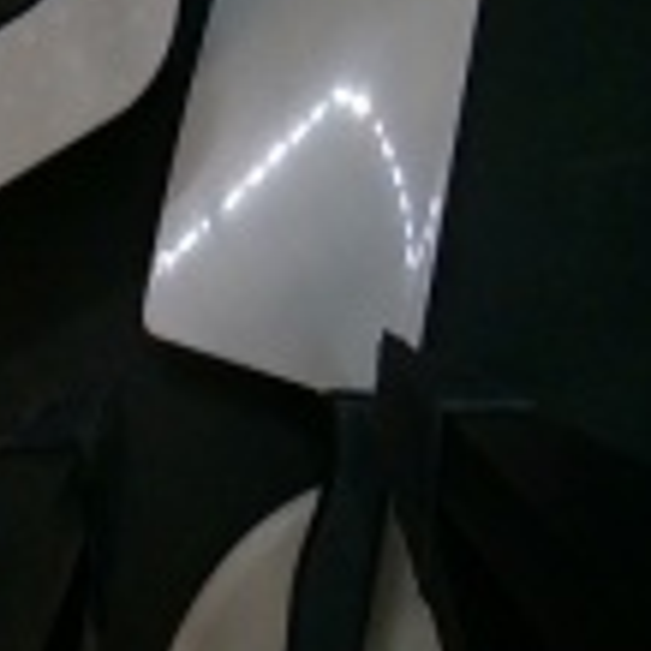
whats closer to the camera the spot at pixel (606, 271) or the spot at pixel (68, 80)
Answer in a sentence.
The spot at pixel (68, 80) is closer to the camera.
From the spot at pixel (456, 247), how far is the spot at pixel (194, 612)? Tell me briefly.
roughly 7.2 centimeters
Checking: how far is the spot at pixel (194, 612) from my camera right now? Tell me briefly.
Close to 17.4 centimeters.
